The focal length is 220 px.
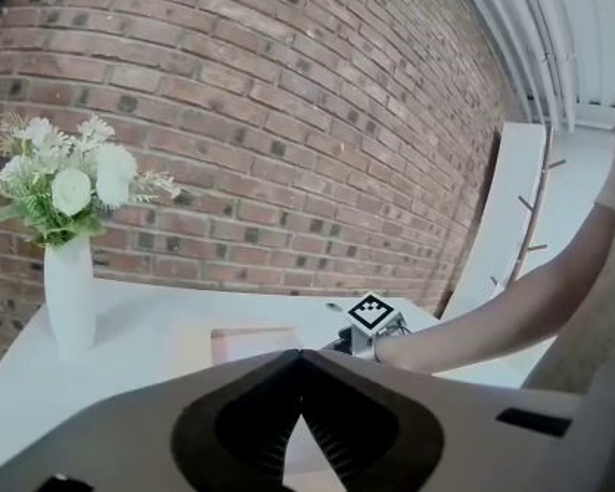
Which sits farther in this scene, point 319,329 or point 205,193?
point 319,329

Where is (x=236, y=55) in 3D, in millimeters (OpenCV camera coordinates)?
(-162, -449, 410)

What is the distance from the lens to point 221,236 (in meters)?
0.546

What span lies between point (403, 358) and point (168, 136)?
59.5cm

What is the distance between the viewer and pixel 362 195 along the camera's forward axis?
2.391ft

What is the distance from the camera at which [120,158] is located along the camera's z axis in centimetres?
21.4

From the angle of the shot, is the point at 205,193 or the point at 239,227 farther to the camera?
the point at 239,227

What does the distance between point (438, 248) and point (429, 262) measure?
0.095m

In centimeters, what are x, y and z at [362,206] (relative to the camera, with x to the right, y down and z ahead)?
(18.7, -13.4, 74.6)

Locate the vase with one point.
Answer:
(68, 285)

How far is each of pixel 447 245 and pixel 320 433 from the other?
134.0 centimetres

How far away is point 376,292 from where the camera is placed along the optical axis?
3.111ft

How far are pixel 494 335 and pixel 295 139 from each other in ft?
1.896

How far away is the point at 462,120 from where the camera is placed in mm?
903

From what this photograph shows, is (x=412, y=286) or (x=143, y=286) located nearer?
(x=143, y=286)

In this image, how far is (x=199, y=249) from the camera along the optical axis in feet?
1.733

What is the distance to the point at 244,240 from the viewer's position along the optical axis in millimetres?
580

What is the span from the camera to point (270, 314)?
0.555 m
